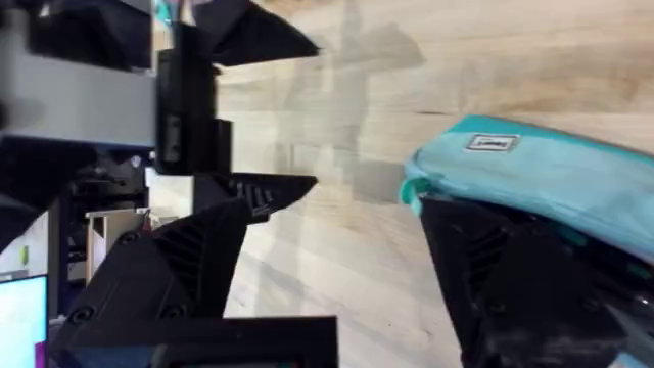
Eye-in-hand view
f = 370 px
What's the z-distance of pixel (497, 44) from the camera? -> 30.8 cm
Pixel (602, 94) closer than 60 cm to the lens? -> Yes
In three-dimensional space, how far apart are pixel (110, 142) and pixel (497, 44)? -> 31.5 cm
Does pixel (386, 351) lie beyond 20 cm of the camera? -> Yes
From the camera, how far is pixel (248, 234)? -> 59.9 cm
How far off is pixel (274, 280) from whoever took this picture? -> 55.1 cm
